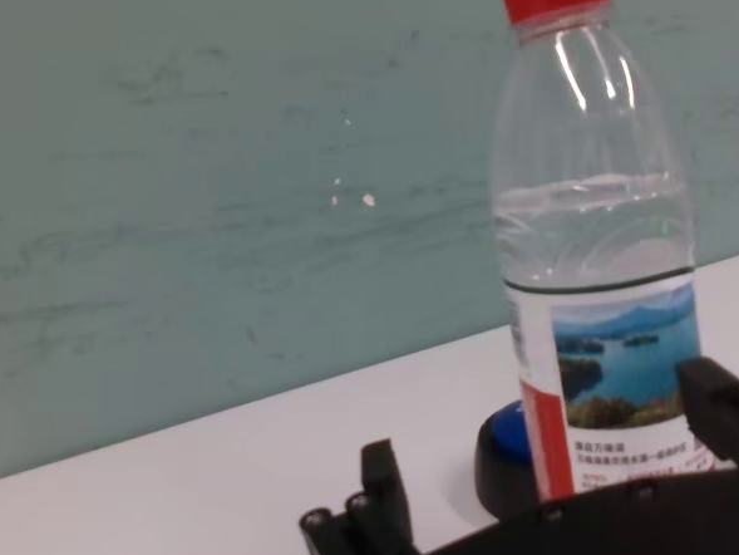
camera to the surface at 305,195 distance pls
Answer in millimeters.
532 millimeters
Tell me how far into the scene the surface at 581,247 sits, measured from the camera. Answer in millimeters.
227 millimeters
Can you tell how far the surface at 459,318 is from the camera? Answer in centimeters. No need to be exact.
59 centimeters
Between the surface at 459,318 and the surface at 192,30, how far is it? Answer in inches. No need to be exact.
11 inches
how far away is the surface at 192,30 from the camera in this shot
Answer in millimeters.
485 millimeters
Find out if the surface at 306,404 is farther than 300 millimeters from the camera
yep
